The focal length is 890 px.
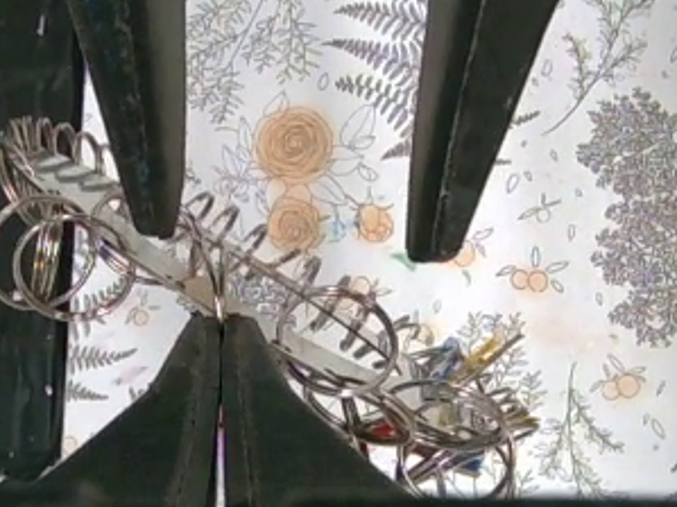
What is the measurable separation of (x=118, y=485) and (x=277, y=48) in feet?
1.314

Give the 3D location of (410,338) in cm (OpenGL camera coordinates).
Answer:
(3.3, -4.0, -43.2)

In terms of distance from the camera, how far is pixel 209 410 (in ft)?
0.333

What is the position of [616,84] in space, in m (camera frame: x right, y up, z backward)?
(0.132, 0.081, -0.441)

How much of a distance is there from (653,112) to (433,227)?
1.154 ft

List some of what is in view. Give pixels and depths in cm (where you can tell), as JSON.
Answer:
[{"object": "keyring", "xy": [284, 279]}, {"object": "keys", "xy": [438, 358], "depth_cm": 41.5}]

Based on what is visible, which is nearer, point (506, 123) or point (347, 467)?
point (347, 467)

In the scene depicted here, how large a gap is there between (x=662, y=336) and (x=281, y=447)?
36.7cm

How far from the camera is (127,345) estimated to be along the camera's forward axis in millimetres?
443

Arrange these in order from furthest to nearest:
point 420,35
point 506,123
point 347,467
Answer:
point 420,35 > point 506,123 > point 347,467

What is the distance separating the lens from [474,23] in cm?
9.9

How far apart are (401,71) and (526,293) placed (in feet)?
0.409

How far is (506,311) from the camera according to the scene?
431 millimetres

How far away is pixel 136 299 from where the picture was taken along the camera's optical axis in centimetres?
44.5

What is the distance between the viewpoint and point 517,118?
0.443 metres

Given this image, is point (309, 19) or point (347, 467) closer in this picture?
point (347, 467)

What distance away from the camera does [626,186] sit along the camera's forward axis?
434 mm

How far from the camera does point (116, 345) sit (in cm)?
44.4
